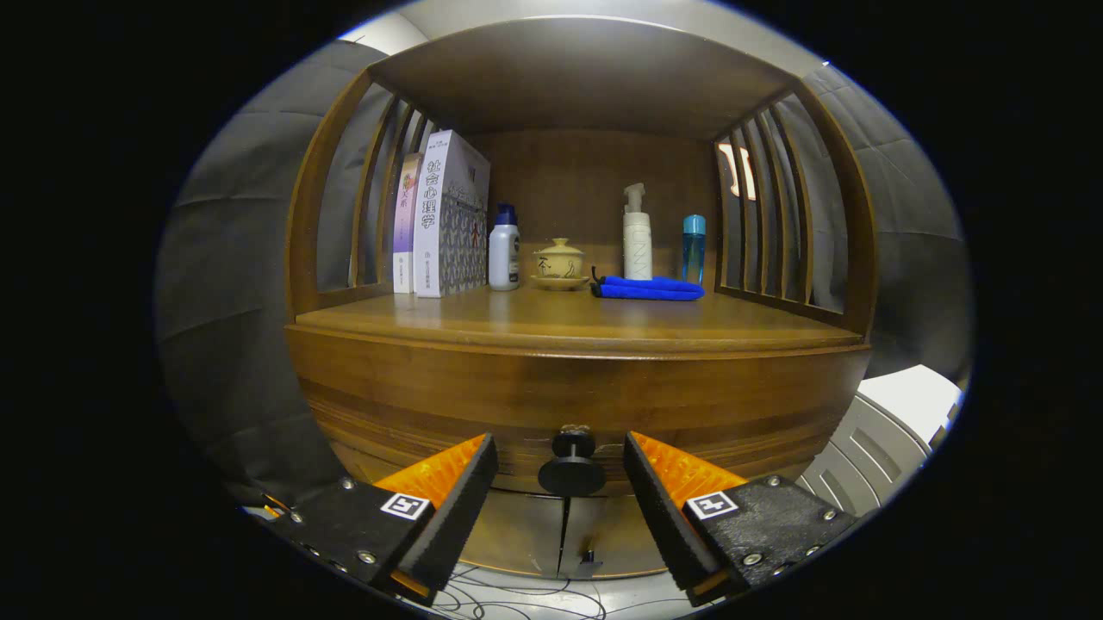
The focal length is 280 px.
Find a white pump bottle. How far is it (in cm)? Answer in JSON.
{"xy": [637, 238], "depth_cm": 39.4}
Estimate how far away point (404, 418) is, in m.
0.18
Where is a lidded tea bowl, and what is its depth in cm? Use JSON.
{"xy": [559, 262], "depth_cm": 37.0}
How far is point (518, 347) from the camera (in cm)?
16.3
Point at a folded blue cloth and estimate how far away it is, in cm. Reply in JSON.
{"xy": [649, 288], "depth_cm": 33.0}
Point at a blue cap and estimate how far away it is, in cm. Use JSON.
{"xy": [506, 215], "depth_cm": 35.5}
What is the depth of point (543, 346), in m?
0.16
